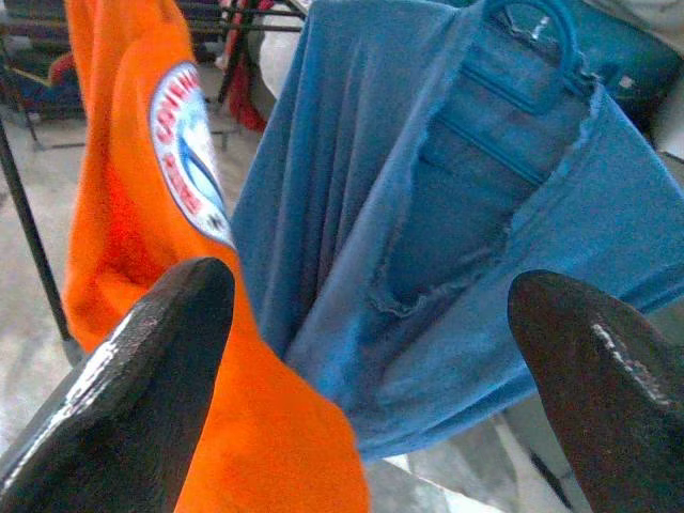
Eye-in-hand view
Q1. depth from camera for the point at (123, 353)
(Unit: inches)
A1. 2.5 inches

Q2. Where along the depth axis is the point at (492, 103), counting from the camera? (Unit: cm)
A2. 29.1 centimetres

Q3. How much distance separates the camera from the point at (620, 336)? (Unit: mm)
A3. 68 millimetres

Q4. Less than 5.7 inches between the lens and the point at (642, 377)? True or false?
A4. True

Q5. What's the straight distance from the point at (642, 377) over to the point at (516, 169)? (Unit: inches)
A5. 10.2 inches

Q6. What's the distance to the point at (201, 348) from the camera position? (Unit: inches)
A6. 3.2 inches

